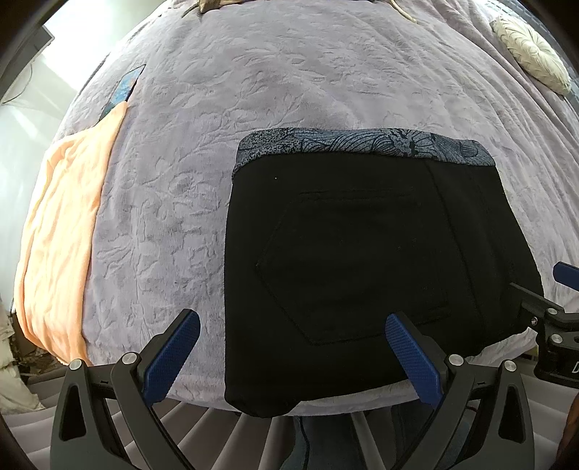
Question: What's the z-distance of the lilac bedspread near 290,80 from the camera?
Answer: 20.8 cm

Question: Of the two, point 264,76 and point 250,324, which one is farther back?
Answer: point 264,76

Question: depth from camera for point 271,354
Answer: 11.8 cm

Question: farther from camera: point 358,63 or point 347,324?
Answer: point 358,63

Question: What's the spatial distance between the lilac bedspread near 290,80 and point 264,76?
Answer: 3.2 cm

